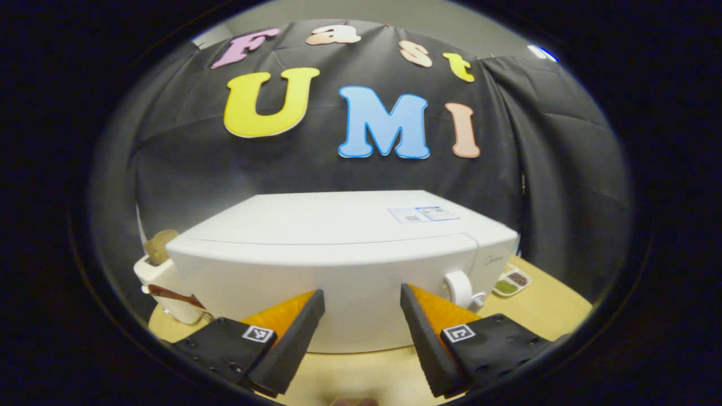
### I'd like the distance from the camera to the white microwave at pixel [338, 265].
approximately 12.9 cm

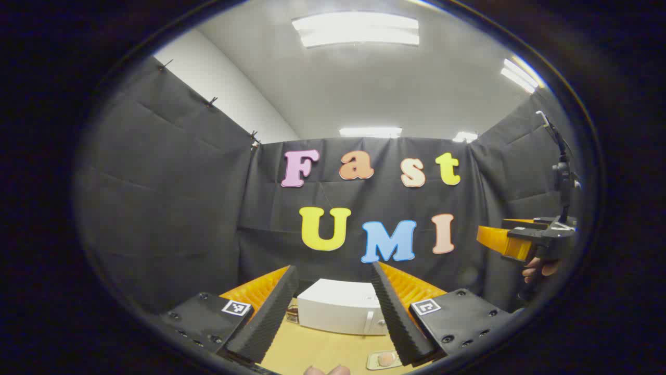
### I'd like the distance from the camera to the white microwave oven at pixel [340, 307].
approximately 50.1 cm

